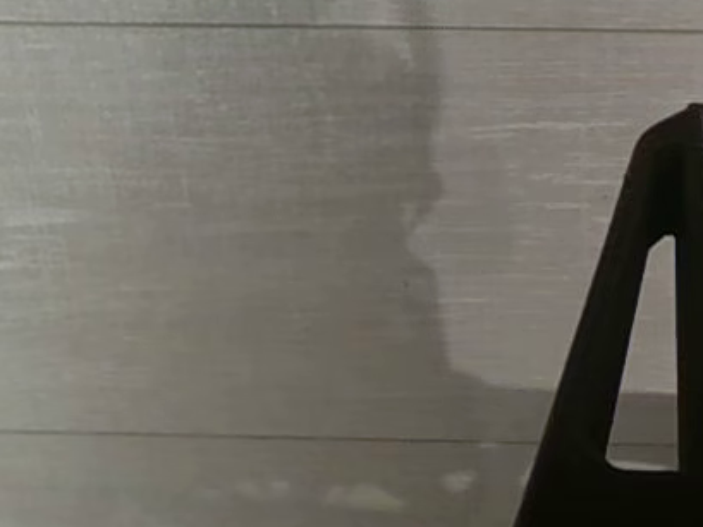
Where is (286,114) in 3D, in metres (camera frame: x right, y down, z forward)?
(-0.024, -0.060, 0.461)

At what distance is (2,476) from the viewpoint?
0.589m

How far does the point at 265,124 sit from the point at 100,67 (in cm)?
6.7

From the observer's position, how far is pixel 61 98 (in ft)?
1.582

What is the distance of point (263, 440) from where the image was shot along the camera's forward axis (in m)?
0.544

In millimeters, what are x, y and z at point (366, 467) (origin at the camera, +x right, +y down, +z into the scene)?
(10, 94, 539)

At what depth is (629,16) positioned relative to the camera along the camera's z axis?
409mm

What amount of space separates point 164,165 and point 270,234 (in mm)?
51

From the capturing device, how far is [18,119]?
1.611 feet

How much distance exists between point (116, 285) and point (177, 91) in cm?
9.9

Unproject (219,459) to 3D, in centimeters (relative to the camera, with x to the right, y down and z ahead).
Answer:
(-5.7, 9.0, 55.5)

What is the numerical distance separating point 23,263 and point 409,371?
0.562 ft

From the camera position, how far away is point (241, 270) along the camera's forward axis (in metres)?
0.502

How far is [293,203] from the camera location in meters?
0.480

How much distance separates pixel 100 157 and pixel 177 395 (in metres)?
0.117

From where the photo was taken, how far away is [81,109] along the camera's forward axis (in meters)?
0.482

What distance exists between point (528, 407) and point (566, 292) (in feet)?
0.204

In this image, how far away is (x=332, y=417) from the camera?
20.81 inches
